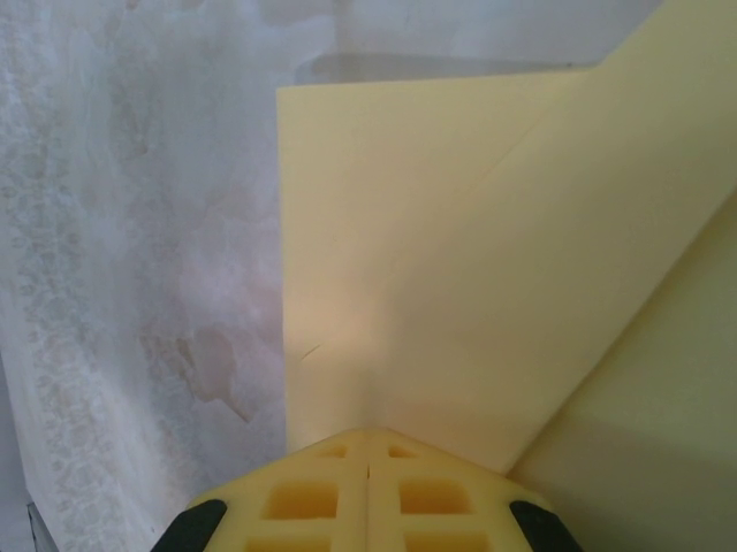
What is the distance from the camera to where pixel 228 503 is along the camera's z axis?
0.206ft

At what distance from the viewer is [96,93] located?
0.562 ft

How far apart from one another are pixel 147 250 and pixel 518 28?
14.2 centimetres

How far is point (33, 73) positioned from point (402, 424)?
0.26m

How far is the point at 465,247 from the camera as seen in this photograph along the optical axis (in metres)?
0.07

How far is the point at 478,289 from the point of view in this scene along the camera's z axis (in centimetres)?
7.0

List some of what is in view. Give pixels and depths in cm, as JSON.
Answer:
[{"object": "paper", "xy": [461, 230], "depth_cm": 7.0}]

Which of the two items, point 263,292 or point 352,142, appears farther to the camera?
point 263,292

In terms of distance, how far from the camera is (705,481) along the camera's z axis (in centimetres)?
5.5

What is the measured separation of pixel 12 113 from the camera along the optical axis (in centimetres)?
27.2

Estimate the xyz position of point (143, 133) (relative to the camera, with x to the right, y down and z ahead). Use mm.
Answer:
(-74, -49, 148)

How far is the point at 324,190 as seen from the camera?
0.09 meters

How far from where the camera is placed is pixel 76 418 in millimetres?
285

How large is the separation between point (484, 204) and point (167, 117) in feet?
0.36

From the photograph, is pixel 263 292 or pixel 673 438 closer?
pixel 673 438

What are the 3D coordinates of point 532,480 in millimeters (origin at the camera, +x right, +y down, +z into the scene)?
(26, 31, 71)

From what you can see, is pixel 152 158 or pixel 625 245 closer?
pixel 625 245
